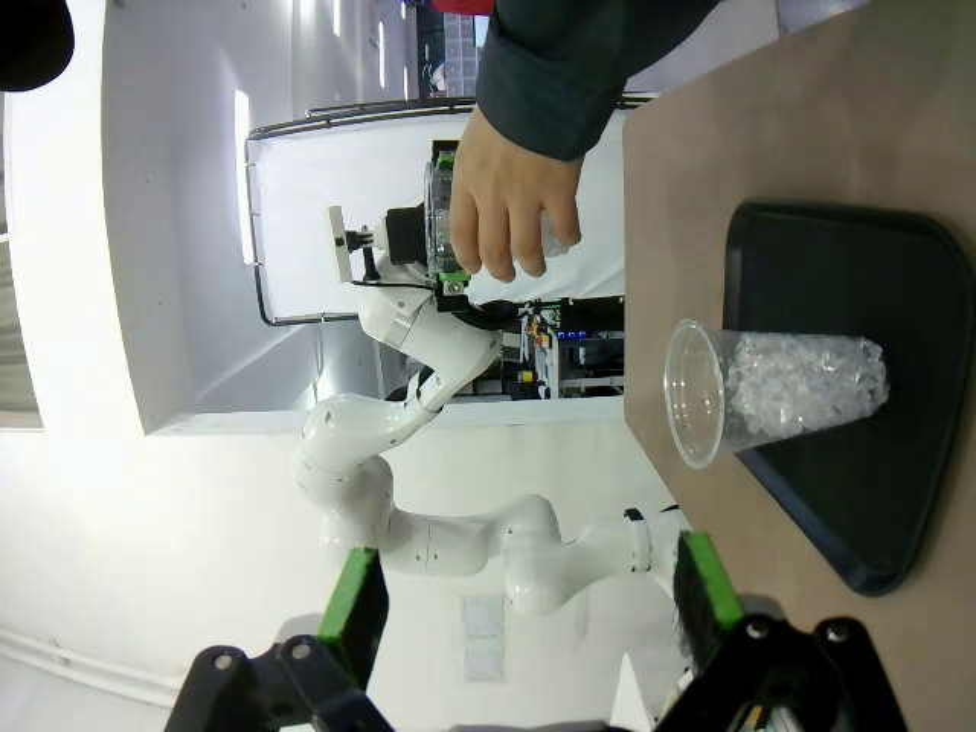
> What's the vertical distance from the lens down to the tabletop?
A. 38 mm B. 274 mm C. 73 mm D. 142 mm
B. 274 mm
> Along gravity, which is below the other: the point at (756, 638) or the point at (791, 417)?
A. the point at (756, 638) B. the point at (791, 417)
B. the point at (791, 417)
